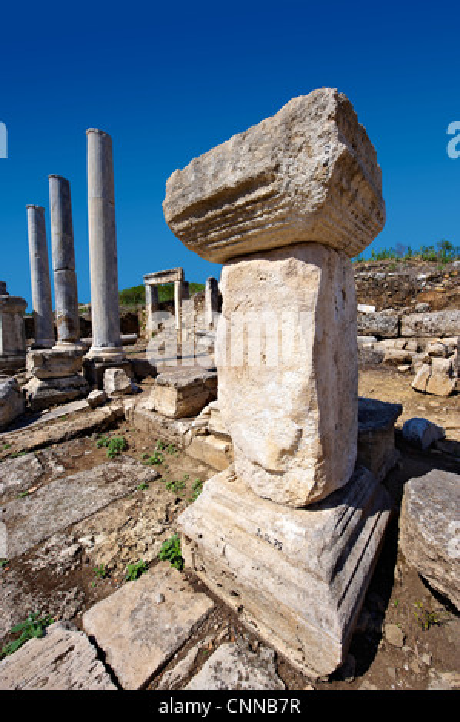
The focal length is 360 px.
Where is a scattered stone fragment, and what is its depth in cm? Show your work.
Location: (145, 624)
Opposite edges: (106, 659), (188, 584)
Apparent span = sqrt((188 - 106)**2 + (659 - 584)**2) = 111 px
Real span ~ 42.2 cm
Distance = focal length * real span / apparent span = 360 * 42.2 / 111 = 136.9 cm
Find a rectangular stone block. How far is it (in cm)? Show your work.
Location: (282, 185)
Opposite edges: (166, 220), (376, 155)
Apparent span = sqrt((376 - 166)**2 + (220 - 155)**2) = 220 px
Real span ~ 69.6 cm
Distance = focal length * real span / apparent span = 360 * 69.6 / 220 = 113.9 cm
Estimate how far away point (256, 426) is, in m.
1.403
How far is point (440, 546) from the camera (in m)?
1.281
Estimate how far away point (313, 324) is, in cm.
120.7
